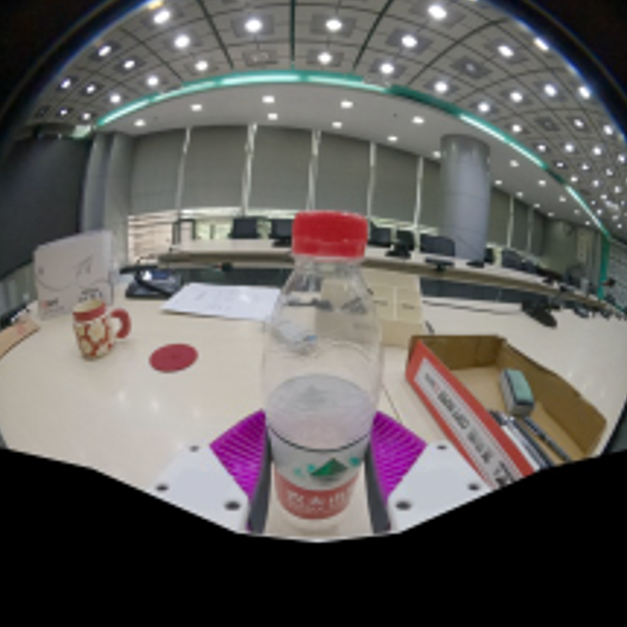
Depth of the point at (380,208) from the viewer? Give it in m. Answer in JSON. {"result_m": 5.274}
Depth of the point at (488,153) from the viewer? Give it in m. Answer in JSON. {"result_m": 3.047}
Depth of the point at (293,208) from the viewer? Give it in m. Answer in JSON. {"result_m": 4.907}
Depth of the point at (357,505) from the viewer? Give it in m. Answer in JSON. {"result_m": 0.177}
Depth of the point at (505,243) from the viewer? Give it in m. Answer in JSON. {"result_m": 5.840}
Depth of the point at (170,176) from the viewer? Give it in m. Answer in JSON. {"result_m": 3.970}
